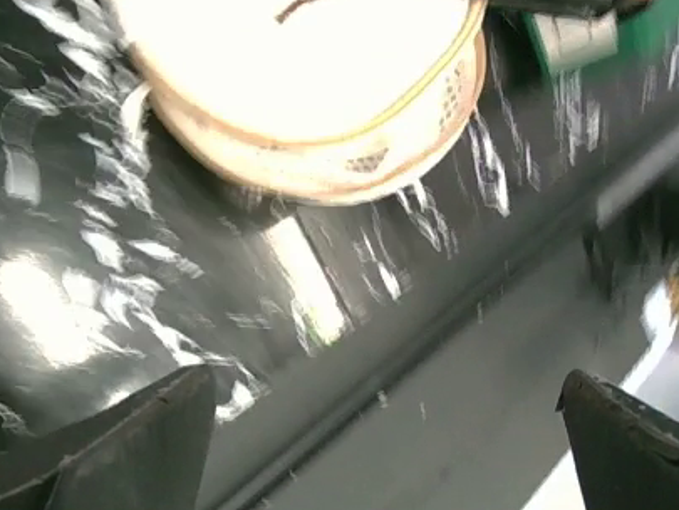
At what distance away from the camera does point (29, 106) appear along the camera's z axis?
0.859ft

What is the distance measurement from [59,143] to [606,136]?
366mm

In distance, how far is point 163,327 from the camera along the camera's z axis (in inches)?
10.98

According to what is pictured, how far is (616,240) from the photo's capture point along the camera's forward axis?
1.459ft

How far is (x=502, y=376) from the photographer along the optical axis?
381mm

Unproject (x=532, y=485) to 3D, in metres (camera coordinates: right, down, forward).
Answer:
(0.119, 0.142, 0.384)

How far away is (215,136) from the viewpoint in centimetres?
26.6

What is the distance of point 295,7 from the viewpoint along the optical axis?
287mm

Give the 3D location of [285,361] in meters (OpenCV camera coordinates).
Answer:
(-0.025, 0.050, 0.308)

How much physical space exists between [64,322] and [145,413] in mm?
160

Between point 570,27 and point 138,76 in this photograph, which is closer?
point 138,76

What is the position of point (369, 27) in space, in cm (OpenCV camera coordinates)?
(1.3, -9.6, 28.5)

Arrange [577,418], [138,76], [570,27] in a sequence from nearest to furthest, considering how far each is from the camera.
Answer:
[577,418] → [138,76] → [570,27]

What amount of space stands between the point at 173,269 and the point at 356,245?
3.75 inches

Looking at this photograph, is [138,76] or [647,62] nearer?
[138,76]

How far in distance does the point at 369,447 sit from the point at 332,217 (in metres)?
0.117

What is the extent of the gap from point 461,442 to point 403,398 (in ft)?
0.159

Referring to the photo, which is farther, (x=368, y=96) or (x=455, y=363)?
(x=455, y=363)

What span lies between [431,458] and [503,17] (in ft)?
0.905

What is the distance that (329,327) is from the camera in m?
0.323

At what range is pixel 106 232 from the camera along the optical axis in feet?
0.889

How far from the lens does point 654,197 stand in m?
0.470

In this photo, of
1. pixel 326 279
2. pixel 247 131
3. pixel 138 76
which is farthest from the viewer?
pixel 326 279
